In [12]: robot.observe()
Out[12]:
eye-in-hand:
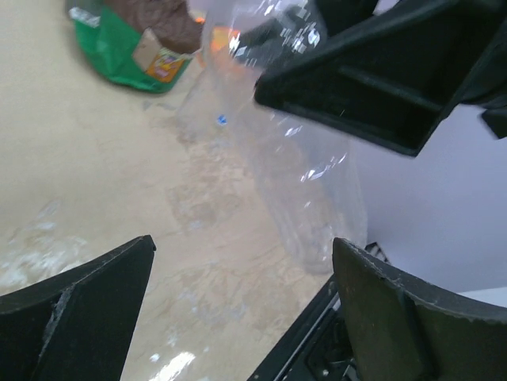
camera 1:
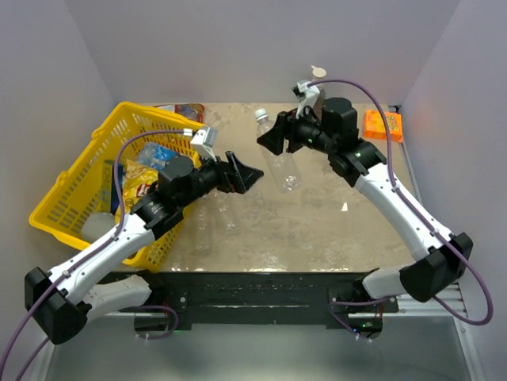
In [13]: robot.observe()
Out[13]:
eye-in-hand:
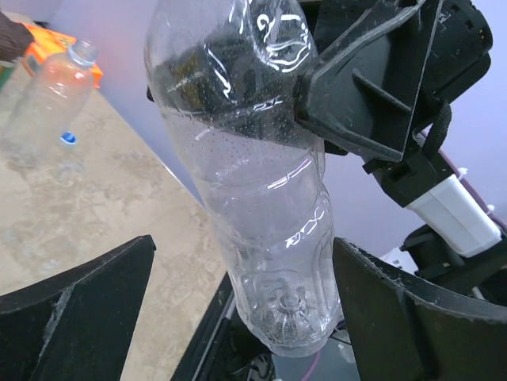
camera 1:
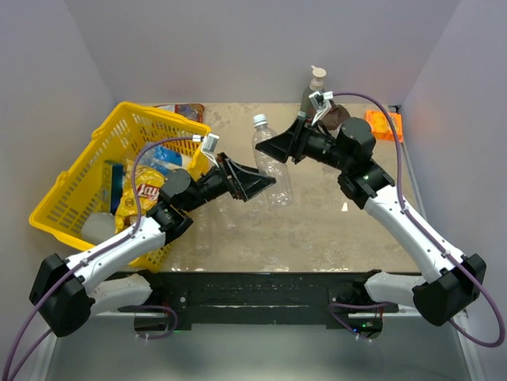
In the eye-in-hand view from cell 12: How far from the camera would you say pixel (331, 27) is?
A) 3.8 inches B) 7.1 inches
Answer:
B)
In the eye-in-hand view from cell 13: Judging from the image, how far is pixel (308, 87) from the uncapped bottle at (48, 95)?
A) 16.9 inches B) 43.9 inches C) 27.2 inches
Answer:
A)
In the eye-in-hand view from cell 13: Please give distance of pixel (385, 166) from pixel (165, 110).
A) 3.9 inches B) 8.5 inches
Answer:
B)
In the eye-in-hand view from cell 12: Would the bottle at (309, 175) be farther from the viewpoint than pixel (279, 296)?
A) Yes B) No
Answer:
B)
